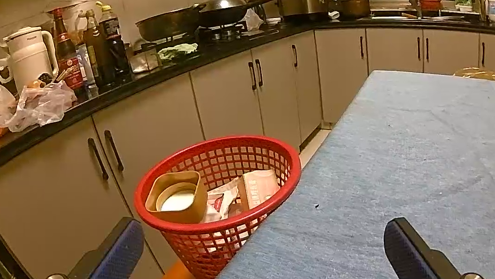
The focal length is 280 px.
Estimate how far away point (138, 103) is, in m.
0.786
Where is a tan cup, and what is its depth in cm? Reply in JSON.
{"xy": [177, 197], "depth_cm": 33.7}
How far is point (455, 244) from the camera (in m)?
0.185
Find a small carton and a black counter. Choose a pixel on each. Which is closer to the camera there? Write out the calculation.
Small carton: pixel (260, 190), depth ≈ 37.4 cm
Black counter: pixel (156, 79), depth ≈ 82.5 cm
Depths: 37.4 < 82.5
Closer: small carton
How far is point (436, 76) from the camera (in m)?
0.608
